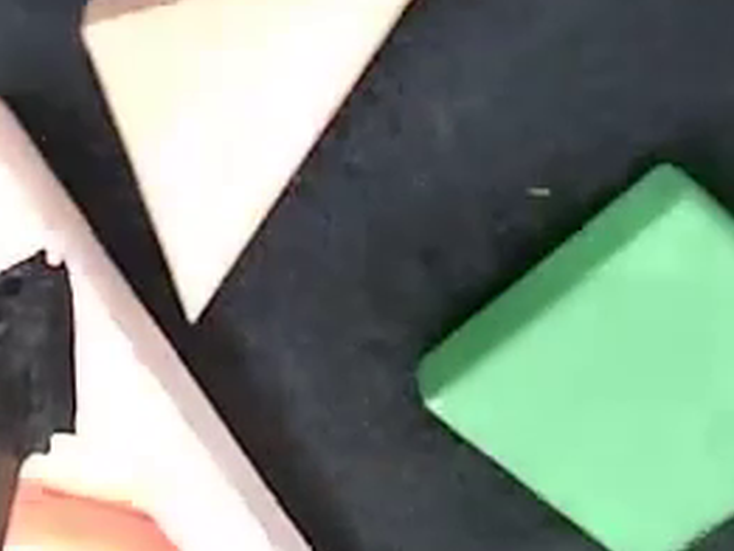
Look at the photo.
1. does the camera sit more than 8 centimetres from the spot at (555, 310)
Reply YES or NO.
YES
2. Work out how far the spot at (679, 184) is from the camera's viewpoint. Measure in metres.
0.132 metres
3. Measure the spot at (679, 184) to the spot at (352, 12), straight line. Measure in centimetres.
3.7 centimetres
